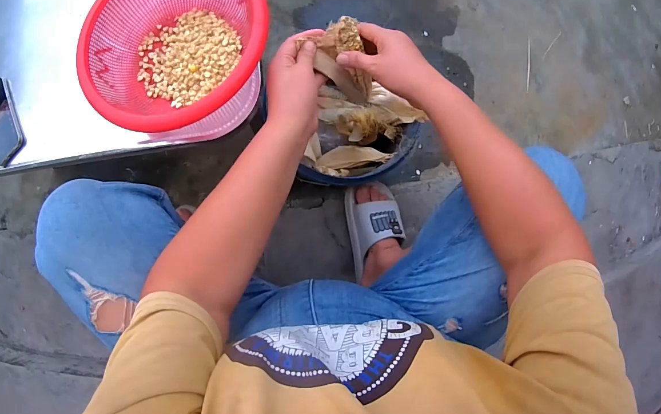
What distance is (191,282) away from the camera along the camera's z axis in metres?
0.315

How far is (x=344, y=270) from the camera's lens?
0.767 m

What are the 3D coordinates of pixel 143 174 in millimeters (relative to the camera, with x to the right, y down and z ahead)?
(-541, -82, 915)

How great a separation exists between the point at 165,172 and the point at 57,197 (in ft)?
2.275

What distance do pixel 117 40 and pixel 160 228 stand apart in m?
0.284

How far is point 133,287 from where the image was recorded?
0.328 metres

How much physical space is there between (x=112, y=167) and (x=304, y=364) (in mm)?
949

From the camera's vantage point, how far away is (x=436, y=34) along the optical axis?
1.024 metres

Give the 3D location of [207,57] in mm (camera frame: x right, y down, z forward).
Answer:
(-164, -198, 422)

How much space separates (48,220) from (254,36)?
0.308 meters

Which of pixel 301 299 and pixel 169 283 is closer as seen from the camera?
pixel 169 283

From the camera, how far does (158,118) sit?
1.138 feet

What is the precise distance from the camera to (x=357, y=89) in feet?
1.611

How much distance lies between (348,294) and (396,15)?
0.930 m

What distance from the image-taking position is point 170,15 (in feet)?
1.397

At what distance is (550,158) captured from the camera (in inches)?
14.75

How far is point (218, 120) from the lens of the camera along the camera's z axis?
45.5 cm

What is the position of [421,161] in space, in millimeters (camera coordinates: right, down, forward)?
(268, -131, 1008)

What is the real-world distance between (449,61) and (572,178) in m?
0.795
